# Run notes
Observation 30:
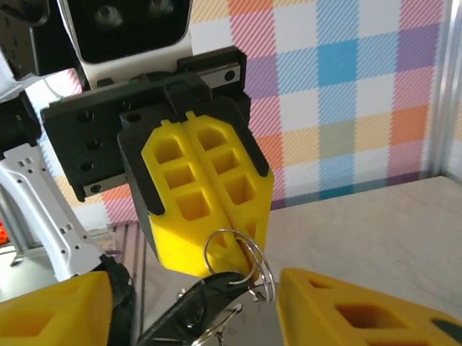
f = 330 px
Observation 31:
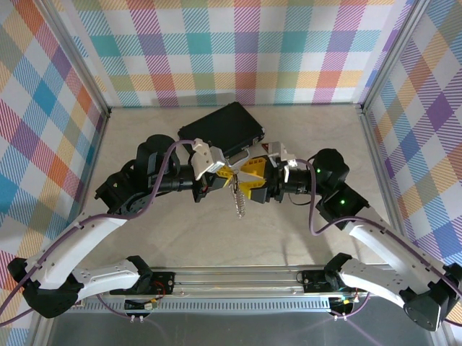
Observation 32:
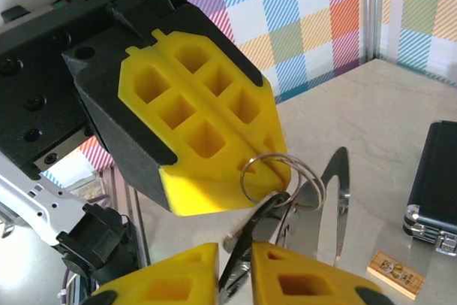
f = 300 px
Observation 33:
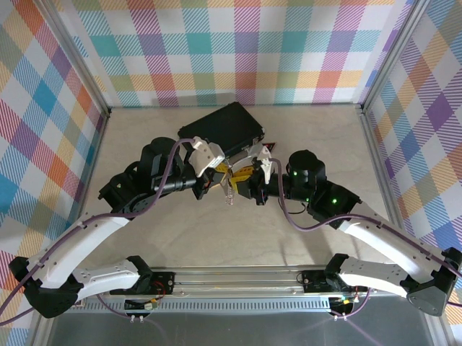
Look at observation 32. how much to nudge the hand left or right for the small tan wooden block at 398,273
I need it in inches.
right by 8
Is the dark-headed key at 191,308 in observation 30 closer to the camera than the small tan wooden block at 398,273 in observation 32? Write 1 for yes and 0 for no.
1
